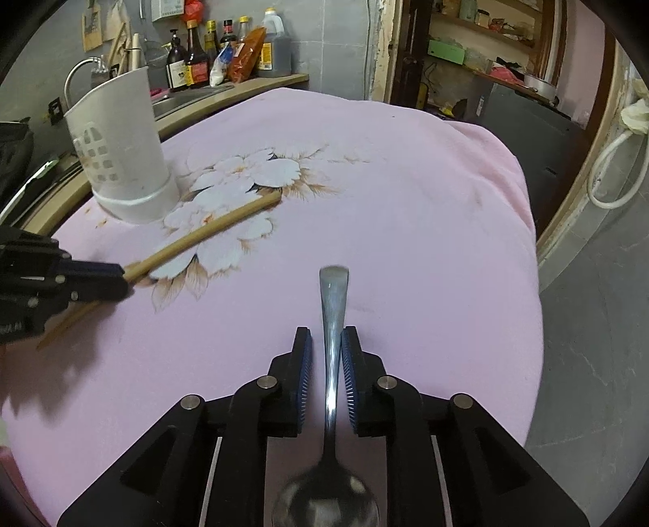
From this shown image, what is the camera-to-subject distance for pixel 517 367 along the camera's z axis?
0.105 metres

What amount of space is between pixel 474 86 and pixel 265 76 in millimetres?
1022

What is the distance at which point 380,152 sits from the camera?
24.4cm

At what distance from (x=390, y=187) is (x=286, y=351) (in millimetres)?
163

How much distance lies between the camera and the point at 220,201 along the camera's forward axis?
0.608 feet

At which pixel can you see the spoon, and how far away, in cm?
(333, 324), 12.7 cm

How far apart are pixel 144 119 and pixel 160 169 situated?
49 millimetres

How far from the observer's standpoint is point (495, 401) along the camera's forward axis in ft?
0.313

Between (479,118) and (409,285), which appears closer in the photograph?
(409,285)

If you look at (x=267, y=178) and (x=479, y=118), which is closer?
(x=267, y=178)

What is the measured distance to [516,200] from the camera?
198mm

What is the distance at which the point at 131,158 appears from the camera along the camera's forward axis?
13.6 centimetres

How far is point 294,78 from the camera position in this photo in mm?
574

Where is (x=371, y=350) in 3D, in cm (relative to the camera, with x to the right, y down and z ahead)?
(2.5, 4.0, 11.9)

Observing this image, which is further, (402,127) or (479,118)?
(479,118)

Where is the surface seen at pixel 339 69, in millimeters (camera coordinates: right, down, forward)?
(53, -597, 563)

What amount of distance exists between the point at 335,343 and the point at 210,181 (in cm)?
18.6

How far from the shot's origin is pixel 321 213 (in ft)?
0.595
